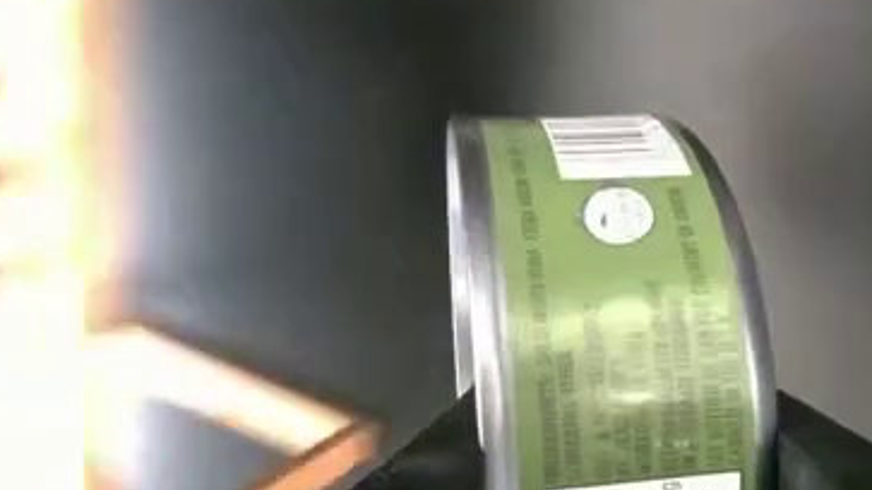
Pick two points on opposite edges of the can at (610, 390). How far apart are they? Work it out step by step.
Real size ≈ 3.4 cm
Opposite edges: (476, 406), (772, 373)
Size in the image = √((772 - 476)² + (406 - 373)²) = 298 px
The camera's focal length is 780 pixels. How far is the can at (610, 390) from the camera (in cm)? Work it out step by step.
Depth = focal length · real size / size in the image = 780 · 3.4 / 298 = 8.9 cm
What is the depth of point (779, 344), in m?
0.300
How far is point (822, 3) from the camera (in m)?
0.270
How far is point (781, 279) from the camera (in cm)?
29.4
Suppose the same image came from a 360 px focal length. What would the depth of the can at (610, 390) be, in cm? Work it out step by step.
Depth = focal length · real size / size in the image = 360 · 3.4 / 298 = 4.1 cm
